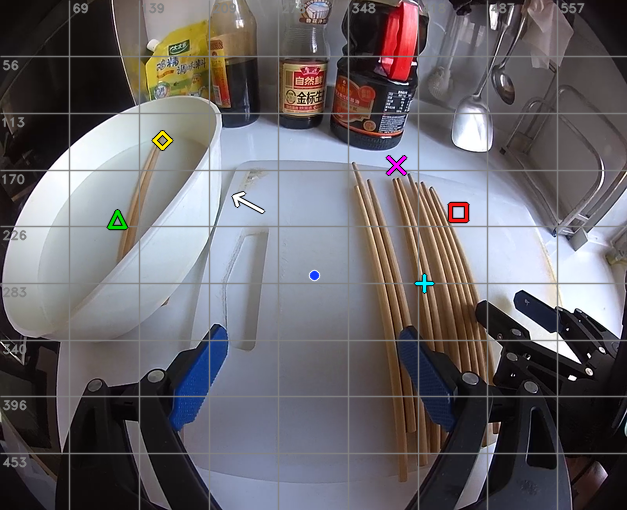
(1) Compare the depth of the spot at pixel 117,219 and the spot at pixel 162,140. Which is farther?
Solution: I think the spot at pixel 162,140.
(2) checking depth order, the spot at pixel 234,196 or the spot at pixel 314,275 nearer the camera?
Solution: The closer one is the spot at pixel 314,275.
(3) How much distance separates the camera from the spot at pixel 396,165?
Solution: Looks like 26.5 cm.
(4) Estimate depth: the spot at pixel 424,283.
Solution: Estimated at 16.5 cm.
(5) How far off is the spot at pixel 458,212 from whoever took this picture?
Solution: 21.4 cm from the camera.
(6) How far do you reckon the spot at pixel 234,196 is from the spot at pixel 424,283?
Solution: It comes to 17.7 cm.
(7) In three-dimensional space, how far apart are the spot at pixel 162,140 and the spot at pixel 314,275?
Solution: I'd say 25.7 cm.
